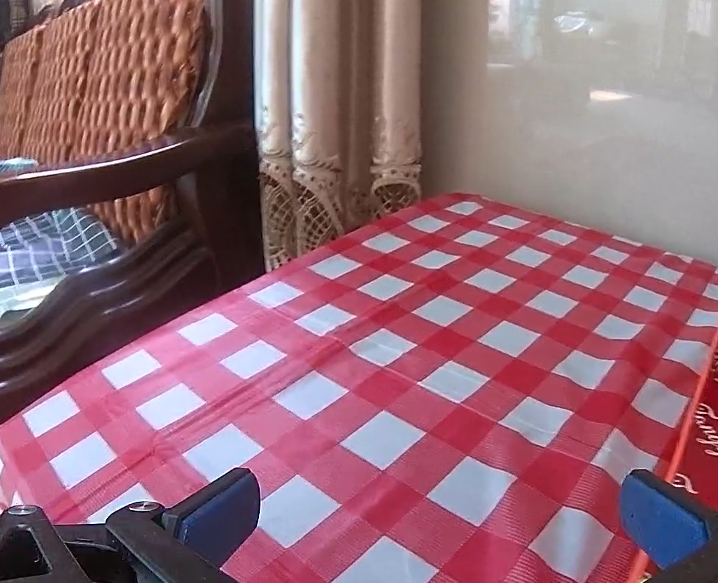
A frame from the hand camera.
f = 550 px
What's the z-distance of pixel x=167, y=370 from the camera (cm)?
34.2

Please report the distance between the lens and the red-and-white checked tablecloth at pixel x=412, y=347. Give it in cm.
35.1

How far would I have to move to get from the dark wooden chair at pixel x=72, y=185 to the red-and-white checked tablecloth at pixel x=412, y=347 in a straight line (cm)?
44.0

